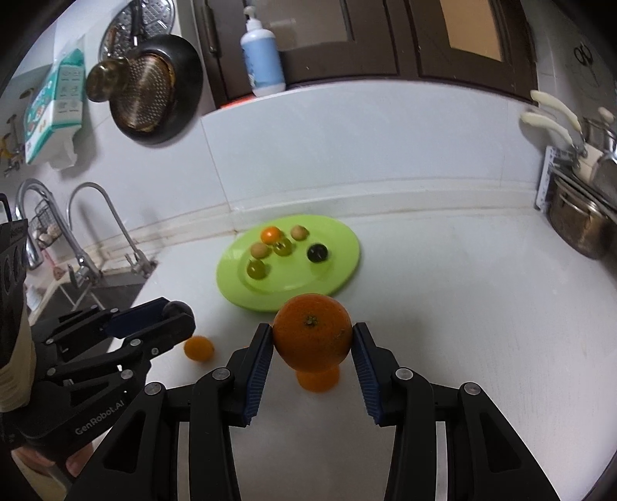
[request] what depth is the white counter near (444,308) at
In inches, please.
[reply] The estimated depth of the white counter near (444,308) from the camera is 9.9 inches.
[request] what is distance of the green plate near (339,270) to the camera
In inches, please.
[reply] Measured from the camera, the green plate near (339,270) is 12.3 inches away.
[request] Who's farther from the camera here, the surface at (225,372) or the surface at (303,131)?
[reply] When the surface at (225,372) and the surface at (303,131) are compared by camera distance, the farther is the surface at (303,131).
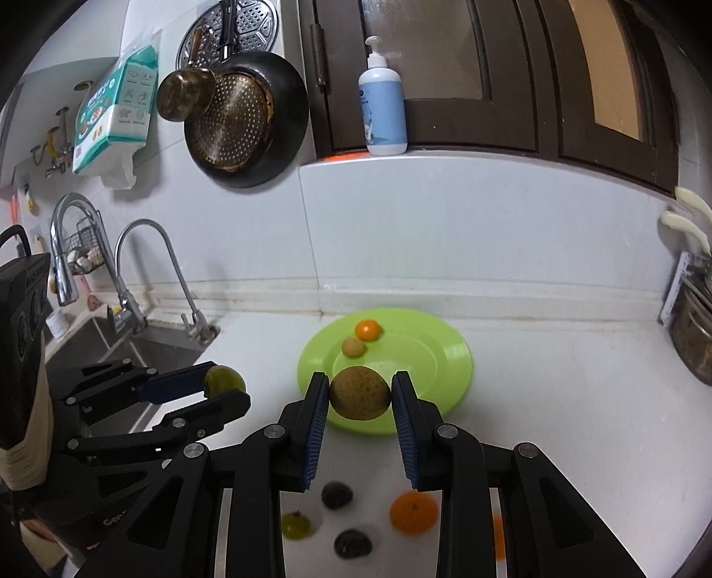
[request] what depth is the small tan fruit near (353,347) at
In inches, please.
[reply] The estimated depth of the small tan fruit near (353,347) from the camera is 14.1 inches.
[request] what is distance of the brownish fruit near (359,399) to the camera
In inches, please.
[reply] Measured from the camera, the brownish fruit near (359,399) is 4.3 inches away.
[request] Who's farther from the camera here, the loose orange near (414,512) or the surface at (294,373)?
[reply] When the loose orange near (414,512) and the surface at (294,373) are compared by camera distance, the farther is the surface at (294,373).
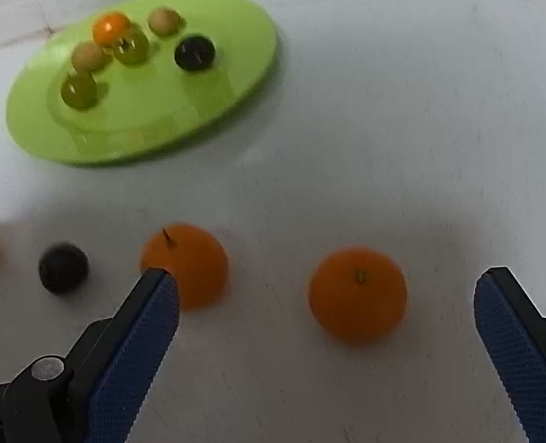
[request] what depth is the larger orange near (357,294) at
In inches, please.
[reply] The estimated depth of the larger orange near (357,294) from the camera is 7.1 inches.
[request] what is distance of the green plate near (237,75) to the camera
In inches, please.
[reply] Measured from the camera, the green plate near (237,75) is 12.1 inches away.
